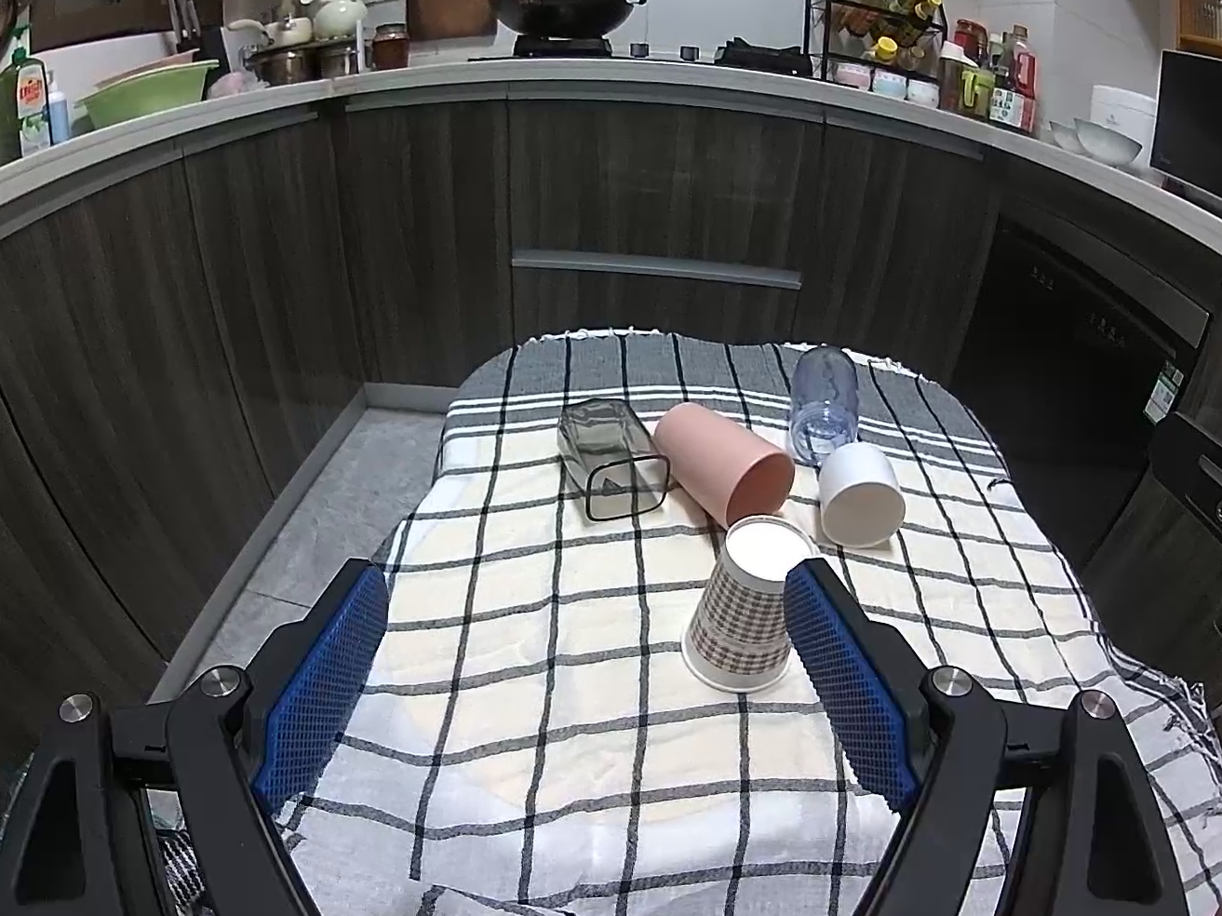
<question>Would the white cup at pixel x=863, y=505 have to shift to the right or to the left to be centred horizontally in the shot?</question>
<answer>Left.</answer>
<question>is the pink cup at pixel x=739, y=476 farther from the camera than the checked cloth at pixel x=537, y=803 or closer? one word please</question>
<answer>Farther.</answer>
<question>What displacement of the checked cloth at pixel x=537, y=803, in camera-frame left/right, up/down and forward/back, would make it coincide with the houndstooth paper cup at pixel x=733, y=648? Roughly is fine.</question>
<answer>Right: 11 cm, up: 7 cm, forward: 5 cm.</answer>
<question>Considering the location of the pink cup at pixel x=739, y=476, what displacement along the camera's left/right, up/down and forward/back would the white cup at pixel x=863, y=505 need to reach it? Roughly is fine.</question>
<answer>Left: 10 cm, up: 3 cm, back: 0 cm.</answer>
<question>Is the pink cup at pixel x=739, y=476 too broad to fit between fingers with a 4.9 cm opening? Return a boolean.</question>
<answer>True</answer>
